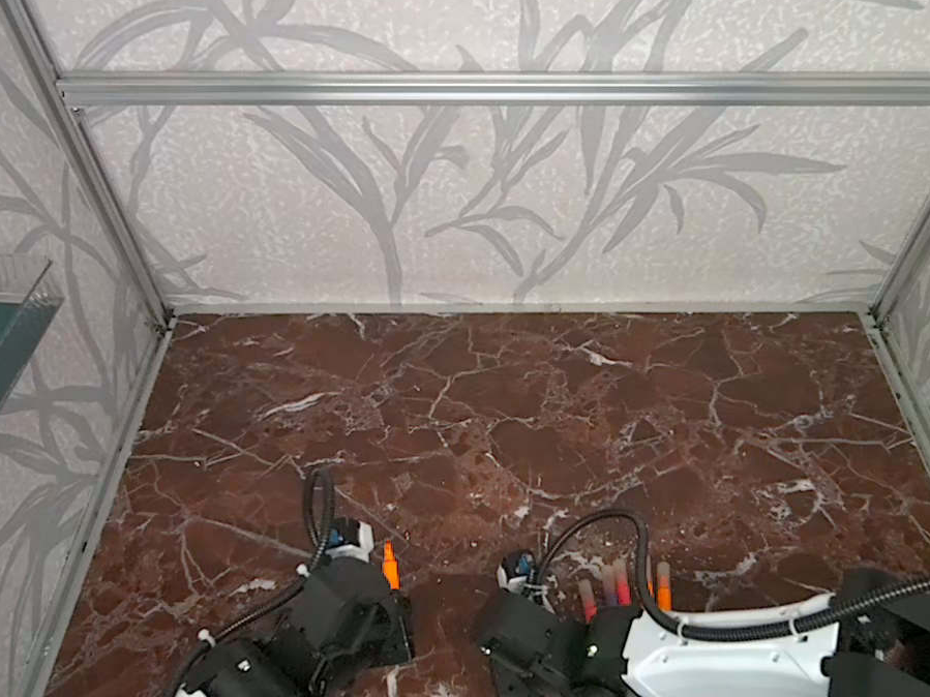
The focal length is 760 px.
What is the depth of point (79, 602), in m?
0.933
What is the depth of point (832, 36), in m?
0.944
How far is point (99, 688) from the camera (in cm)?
86.0
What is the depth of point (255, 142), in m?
1.049
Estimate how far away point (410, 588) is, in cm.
93.7
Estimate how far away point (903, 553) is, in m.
0.969
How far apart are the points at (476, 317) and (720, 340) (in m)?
0.391
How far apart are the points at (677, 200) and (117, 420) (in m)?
0.907
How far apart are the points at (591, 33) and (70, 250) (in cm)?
75.0
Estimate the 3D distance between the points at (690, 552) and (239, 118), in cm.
82.0
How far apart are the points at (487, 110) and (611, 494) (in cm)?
54.0
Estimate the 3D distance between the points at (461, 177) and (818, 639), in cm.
79.9
